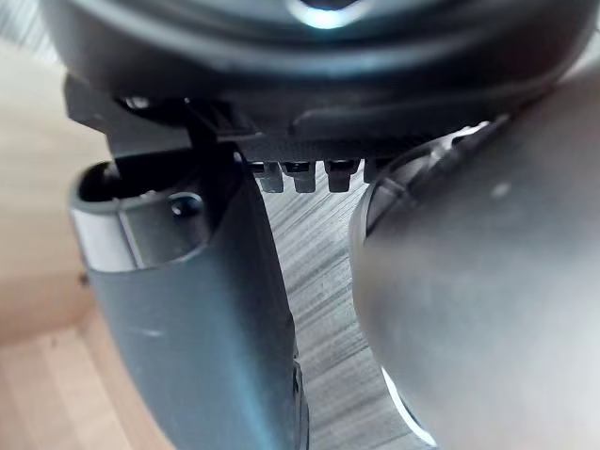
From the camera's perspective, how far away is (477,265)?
65mm

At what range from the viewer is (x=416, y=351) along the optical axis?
0.08m

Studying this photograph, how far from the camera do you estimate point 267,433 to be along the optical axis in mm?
68

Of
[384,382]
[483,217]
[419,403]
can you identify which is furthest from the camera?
[384,382]

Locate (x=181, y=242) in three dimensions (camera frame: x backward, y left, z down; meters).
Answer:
(-0.048, 0.020, 0.003)

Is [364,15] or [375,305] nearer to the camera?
[364,15]

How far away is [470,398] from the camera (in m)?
0.07

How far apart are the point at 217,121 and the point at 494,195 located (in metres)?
0.06

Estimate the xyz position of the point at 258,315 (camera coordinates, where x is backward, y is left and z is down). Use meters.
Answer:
(-0.062, 0.009, 0.020)

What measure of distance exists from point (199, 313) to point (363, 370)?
65.2 cm

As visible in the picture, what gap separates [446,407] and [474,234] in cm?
5.1

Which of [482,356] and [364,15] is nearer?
[364,15]

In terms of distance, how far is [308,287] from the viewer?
2.193 ft

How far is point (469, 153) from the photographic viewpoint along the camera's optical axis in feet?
0.17

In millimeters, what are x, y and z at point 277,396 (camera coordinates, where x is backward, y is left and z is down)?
(-68, 5, 41)

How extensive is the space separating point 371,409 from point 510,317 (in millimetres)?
669

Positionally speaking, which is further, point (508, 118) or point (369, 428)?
point (369, 428)

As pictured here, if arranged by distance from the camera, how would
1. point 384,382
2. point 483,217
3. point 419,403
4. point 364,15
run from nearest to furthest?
point 364,15, point 483,217, point 419,403, point 384,382

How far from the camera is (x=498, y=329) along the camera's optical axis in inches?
2.37

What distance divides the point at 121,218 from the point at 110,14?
1.09 inches

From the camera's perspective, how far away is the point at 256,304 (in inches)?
2.41

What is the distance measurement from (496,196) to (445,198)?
21 millimetres

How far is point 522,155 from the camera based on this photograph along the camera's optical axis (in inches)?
2.46
